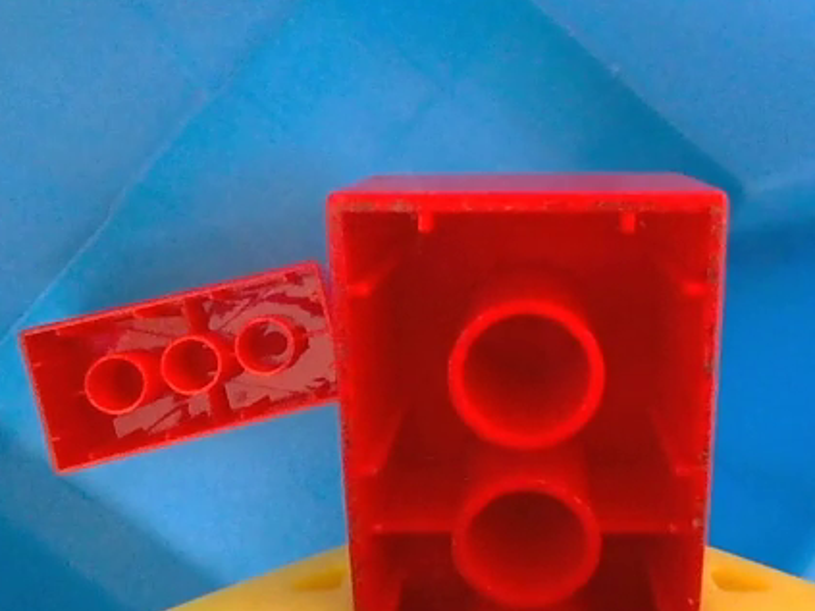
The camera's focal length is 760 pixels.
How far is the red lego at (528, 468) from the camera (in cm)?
6.7
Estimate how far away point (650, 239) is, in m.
0.072
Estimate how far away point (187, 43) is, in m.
0.158
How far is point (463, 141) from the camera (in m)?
0.197
